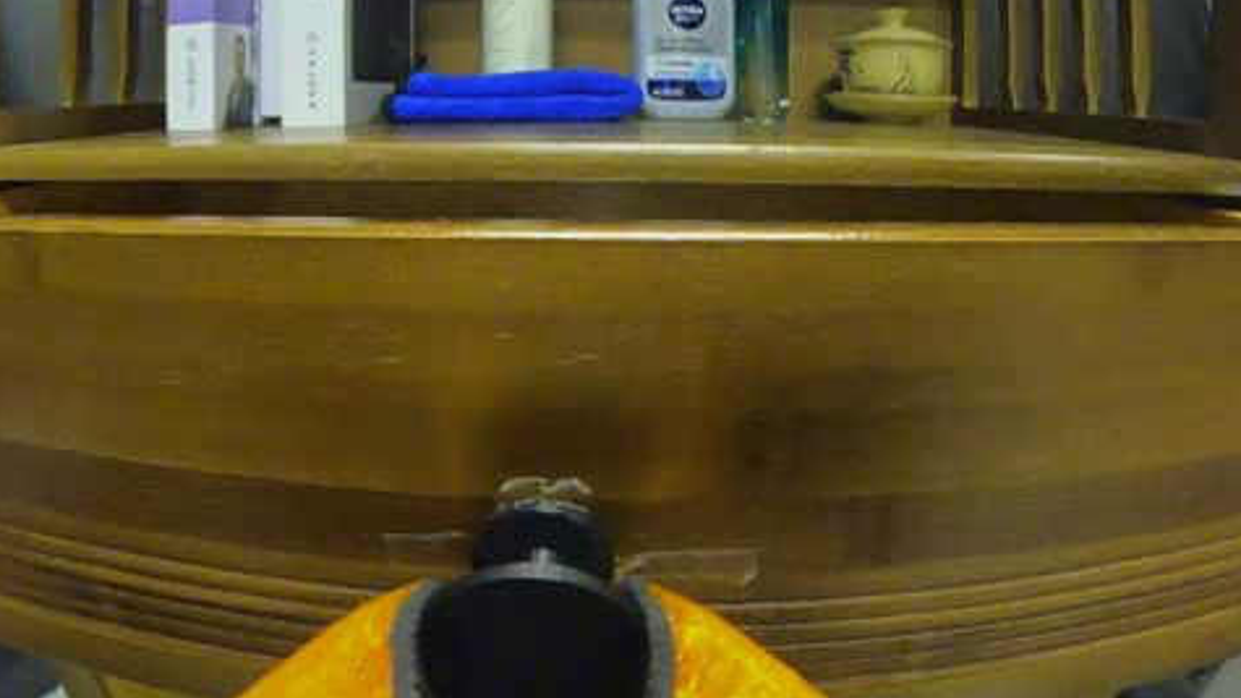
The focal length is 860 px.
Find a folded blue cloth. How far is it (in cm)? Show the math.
Location: (513, 105)
Edge pixels: (393, 96), (641, 96)
Size in the image = 641 − 393 = 248 px
True size ≈ 13.7 cm
Distance from the camera = focal length × true size ÷ size in the image = 860 × 13.7 ÷ 248 = 47.5 cm
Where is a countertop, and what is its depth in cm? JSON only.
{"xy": [952, 166], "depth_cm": 26.7}
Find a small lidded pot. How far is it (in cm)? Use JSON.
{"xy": [889, 58], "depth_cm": 50.9}
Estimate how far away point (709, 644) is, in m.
0.116
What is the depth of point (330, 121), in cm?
42.9
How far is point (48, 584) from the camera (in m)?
0.165
